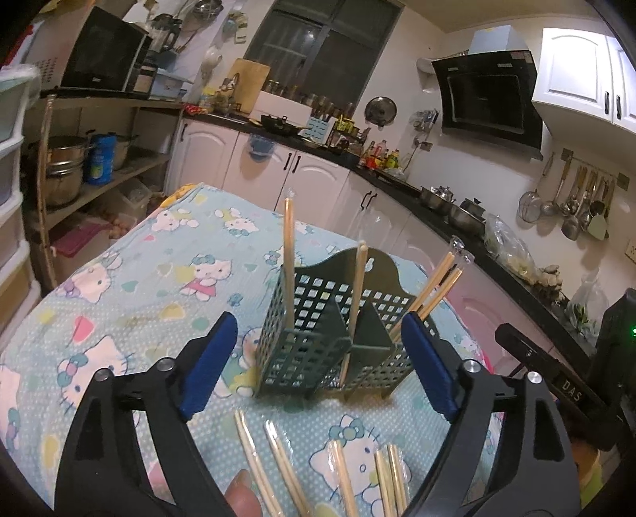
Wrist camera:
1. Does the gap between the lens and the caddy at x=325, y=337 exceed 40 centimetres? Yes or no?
No.
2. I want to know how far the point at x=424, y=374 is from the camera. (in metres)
0.079 metres.
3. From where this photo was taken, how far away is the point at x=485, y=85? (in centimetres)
90.8 centimetres.
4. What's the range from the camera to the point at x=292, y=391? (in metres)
0.230 metres.
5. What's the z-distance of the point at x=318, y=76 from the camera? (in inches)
71.0 inches.
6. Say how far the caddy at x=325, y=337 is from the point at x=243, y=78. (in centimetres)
212.6 centimetres.
